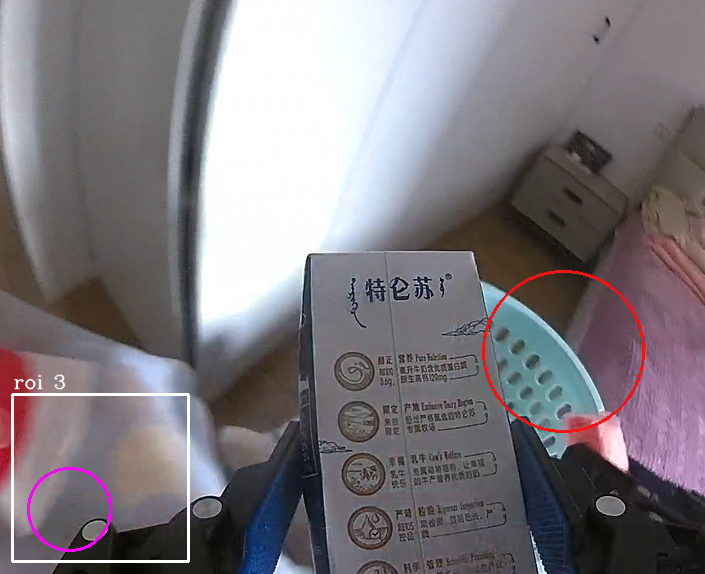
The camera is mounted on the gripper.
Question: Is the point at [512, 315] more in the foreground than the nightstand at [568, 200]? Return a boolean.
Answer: true

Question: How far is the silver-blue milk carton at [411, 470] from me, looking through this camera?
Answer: ~9.5 cm

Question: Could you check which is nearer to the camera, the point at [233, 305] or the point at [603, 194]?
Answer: the point at [233, 305]

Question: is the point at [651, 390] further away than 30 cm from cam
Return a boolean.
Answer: true

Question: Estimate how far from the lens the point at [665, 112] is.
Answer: ~142.6 cm

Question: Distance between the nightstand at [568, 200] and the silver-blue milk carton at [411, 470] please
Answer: ~194.3 cm

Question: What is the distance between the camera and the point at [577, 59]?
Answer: ~125.2 cm

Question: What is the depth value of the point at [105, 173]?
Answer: ~64.5 cm

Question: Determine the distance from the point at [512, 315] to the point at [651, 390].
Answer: ~60.5 cm

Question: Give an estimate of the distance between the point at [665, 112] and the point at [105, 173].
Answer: ~222.0 cm

